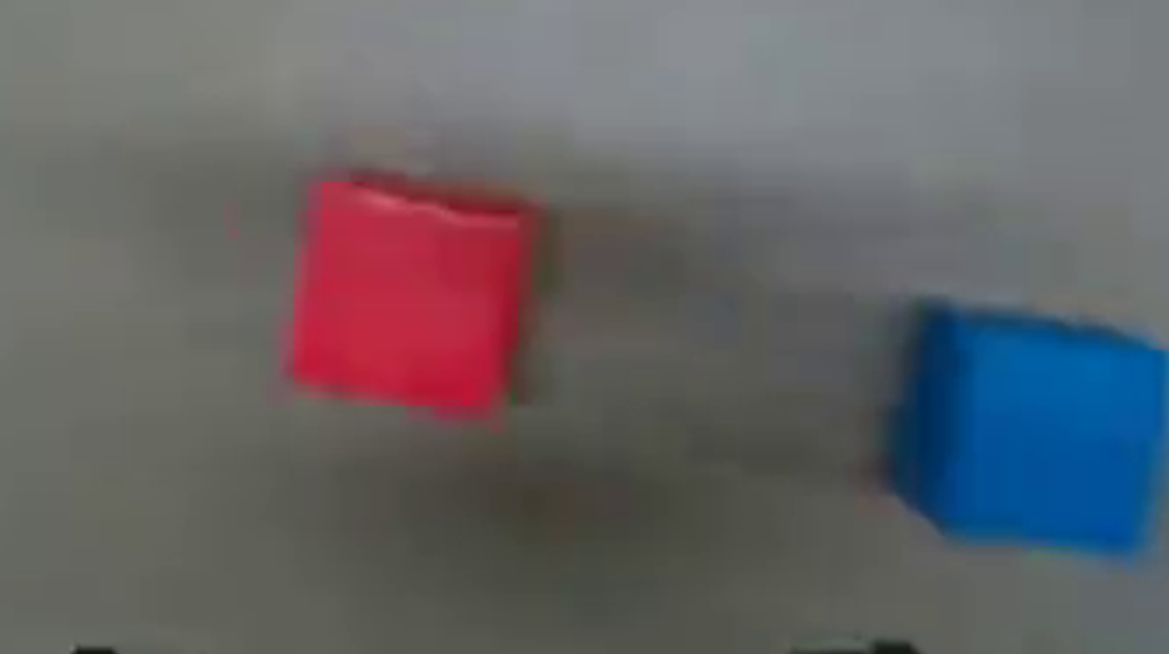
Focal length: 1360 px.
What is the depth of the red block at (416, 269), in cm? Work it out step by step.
True size ≈ 5.2 cm
Edge pixels: (393, 403), (431, 186)
Apparent size = sqrt((431 - 393)^2 + (403 - 186)^2) = 220 px
Distance from the camera = focal length * true size / apparent size = 1360 * 5.2 / 220 = 32.1 cm
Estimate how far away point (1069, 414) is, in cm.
31.4
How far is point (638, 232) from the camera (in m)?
0.359
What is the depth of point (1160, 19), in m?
0.348
